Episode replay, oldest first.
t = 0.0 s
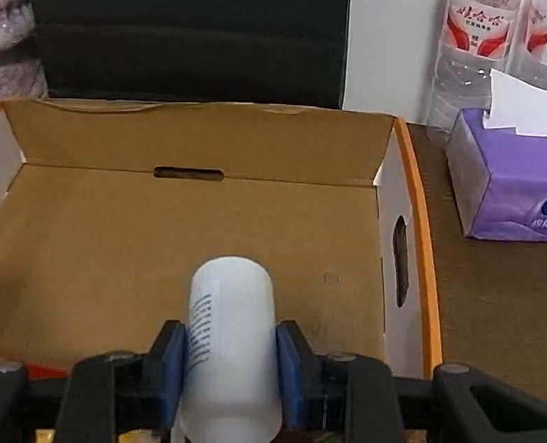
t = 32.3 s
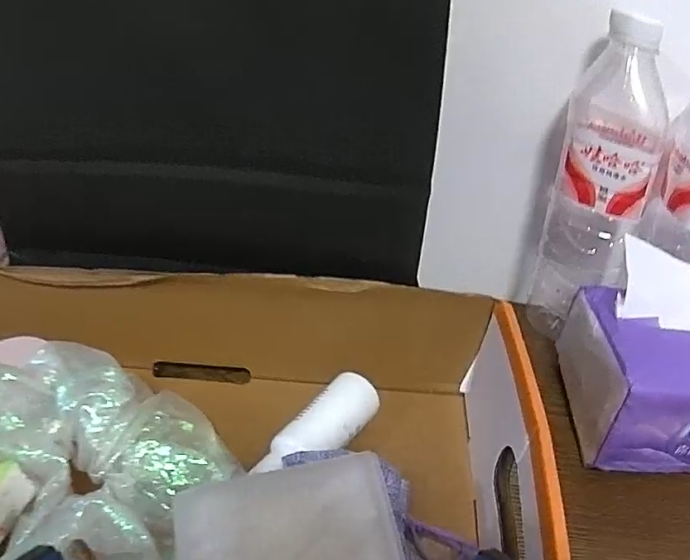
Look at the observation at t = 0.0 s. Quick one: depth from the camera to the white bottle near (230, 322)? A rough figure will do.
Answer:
137 mm.
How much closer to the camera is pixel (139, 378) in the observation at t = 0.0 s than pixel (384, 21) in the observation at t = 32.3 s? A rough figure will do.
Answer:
160 mm.
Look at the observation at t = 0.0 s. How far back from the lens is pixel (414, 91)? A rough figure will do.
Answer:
498 mm.
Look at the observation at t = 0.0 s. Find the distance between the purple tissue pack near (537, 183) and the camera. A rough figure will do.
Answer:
343 mm.
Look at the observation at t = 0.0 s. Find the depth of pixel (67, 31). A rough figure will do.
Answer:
379 mm.
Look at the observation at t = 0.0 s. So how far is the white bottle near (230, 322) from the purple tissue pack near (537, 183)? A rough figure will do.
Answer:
296 mm.
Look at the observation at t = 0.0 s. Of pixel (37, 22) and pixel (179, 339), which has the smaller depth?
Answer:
Pixel (179, 339).
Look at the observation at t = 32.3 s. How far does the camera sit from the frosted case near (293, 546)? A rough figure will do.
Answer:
208 mm.
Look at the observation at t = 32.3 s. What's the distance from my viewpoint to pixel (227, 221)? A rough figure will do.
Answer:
324 mm.
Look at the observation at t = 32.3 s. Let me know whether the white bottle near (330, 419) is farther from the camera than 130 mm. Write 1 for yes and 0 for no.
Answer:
1
